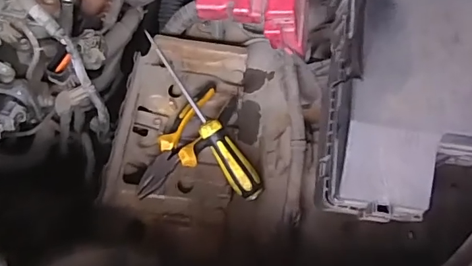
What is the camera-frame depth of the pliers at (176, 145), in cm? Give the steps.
Opposite edges: (214, 95), (136, 193)
True span parallel to the image plane ~ 16.0 cm
Apparent span = sqrt((214 - 136)**2 + (193 - 95)**2) = 125 px
Focal length ~ 460 px
Depth = focal length * true span / apparent span = 460 * 16.0 / 125 = 58.9 cm
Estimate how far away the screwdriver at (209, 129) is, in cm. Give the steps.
Opposite edges: (144, 30), (143, 197)
True span parallel to the image plane ~ 21.0 cm
Apparent span = sqrt((144 - 143)**2 + (197 - 30)**2) = 167 px
Depth = focal length * true span / apparent span = 460 * 21.0 / 167 = 57.8 cm
